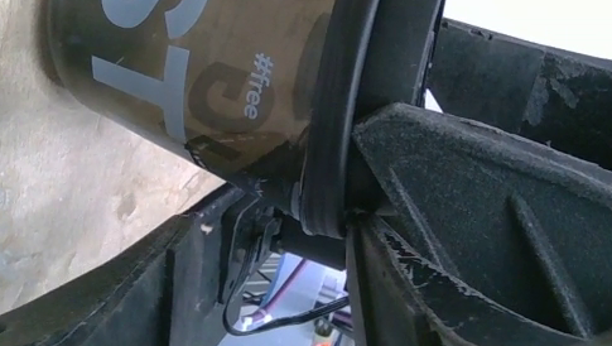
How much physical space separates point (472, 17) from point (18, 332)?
24.20 inches

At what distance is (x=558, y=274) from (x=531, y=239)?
10 millimetres

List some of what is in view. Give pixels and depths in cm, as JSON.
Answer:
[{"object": "takeout coffee", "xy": [178, 39], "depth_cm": 13.4}]

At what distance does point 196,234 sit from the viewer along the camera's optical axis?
0.137 metres

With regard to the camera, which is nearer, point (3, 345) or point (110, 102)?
point (3, 345)

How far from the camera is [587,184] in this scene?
0.108 meters

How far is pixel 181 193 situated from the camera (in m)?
0.283

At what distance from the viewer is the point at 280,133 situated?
0.127 m

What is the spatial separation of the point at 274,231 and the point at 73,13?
27.3cm

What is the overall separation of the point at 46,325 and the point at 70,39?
0.100m

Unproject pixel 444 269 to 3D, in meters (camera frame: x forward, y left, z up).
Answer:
(0.125, -0.031, -0.022)

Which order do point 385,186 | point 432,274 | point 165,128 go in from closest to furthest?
point 432,274, point 385,186, point 165,128

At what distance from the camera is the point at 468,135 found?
4.43 inches

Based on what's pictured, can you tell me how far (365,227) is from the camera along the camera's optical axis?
13.0 centimetres

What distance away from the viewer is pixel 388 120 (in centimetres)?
11.5

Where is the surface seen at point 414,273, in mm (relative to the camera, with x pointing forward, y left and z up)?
(102, -20, -18)

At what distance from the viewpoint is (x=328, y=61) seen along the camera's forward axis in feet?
0.381

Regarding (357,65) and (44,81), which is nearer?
(357,65)
